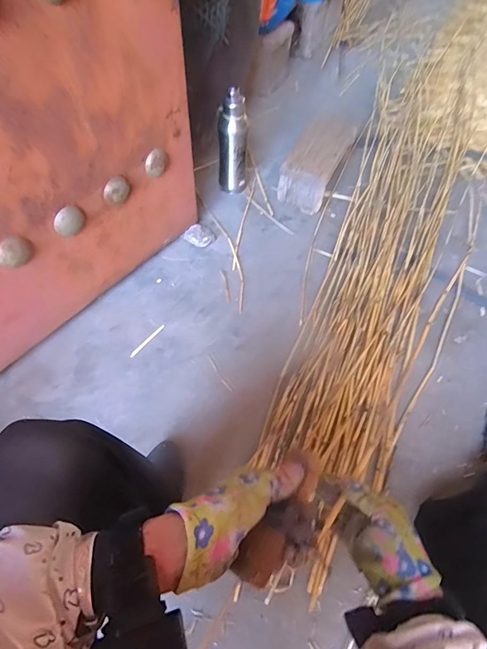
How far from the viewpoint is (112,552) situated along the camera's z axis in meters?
0.287

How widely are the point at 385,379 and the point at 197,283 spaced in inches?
20.30

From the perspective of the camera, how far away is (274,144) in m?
1.371

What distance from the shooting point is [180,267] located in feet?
3.510

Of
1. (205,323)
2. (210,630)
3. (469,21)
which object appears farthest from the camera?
(469,21)

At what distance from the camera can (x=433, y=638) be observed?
0.323 metres

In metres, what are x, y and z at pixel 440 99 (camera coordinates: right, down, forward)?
(0.736, -0.839, 1.486)

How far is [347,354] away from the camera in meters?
0.905

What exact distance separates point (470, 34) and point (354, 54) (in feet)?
1.877

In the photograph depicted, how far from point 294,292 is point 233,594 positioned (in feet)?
2.140

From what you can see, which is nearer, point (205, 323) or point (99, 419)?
point (99, 419)

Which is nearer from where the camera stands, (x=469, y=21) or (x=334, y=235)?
(x=334, y=235)

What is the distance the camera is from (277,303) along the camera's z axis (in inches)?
39.32

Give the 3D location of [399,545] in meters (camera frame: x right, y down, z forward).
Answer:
(0.147, 0.209, 0.377)

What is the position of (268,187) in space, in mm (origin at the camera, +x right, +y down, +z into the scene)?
(79, -428, 1245)

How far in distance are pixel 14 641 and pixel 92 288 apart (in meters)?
0.783

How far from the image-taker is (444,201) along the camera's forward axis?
1199 millimetres

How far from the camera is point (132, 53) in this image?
67.3cm

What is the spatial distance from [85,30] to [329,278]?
70.8 centimetres

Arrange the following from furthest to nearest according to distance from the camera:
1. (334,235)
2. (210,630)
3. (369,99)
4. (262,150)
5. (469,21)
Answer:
1. (469,21)
2. (369,99)
3. (262,150)
4. (334,235)
5. (210,630)

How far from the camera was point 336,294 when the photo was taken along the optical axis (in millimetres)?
1000

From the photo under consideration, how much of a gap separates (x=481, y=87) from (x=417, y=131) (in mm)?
469

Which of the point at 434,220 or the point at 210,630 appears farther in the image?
the point at 434,220
